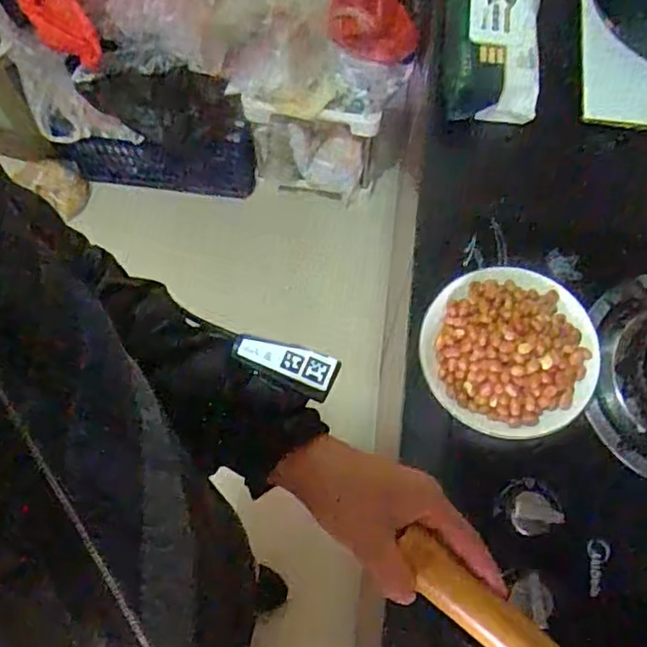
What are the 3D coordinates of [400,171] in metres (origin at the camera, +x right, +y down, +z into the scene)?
(0.174, -0.340, 1.453)

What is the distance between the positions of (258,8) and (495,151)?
1.841 ft

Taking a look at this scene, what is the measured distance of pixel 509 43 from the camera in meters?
0.749

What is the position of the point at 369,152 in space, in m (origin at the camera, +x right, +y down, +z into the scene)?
(0.102, -0.372, 1.415)

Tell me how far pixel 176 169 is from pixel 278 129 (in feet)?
0.913

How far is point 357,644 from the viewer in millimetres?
968

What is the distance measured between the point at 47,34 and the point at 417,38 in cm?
66.0

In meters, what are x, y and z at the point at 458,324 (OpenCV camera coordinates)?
(0.134, 0.002, 0.628)

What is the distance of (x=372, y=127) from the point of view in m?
1.346

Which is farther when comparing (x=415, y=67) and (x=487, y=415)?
(x=415, y=67)

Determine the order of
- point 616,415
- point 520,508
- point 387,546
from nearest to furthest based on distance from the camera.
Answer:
point 387,546
point 520,508
point 616,415

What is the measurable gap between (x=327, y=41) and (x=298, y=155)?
11.82 inches

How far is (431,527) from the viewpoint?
413 mm

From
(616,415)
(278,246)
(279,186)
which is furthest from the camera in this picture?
(278,246)

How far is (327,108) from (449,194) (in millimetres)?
362

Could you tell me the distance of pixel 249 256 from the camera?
1817mm

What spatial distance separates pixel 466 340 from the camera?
0.621m

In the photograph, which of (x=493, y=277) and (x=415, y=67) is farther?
(x=415, y=67)

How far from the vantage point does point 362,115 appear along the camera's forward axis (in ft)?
4.268

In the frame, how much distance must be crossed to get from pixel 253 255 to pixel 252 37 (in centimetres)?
63.3

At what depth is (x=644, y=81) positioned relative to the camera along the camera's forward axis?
2.873 feet

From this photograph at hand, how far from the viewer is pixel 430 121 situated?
1.323 metres
